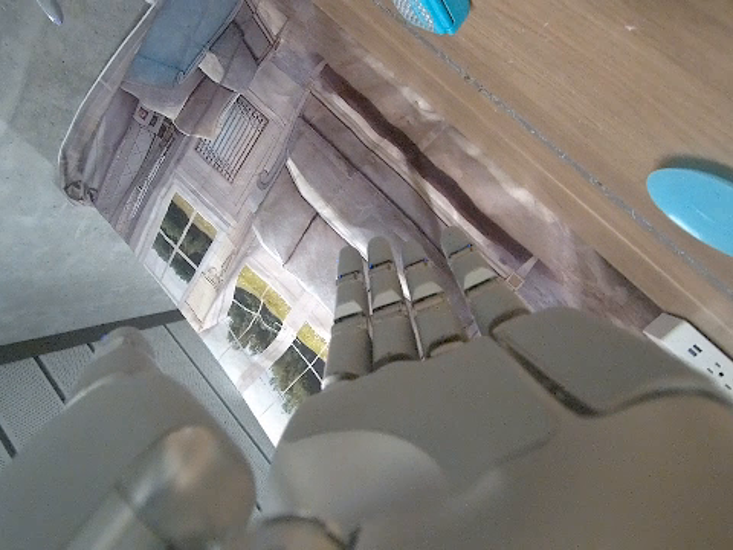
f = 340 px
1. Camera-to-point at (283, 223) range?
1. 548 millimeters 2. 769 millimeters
2
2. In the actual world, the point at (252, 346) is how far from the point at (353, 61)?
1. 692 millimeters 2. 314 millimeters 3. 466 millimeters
1
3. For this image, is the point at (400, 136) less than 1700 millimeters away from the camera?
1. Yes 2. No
1
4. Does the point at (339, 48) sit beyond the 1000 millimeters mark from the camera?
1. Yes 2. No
2
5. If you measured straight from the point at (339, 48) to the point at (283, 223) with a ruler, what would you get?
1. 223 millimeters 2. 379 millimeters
2
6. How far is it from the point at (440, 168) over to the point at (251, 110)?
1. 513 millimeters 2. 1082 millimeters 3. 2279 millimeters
1
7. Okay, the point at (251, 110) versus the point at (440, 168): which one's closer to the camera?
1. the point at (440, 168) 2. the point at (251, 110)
1
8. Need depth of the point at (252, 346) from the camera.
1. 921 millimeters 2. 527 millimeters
1
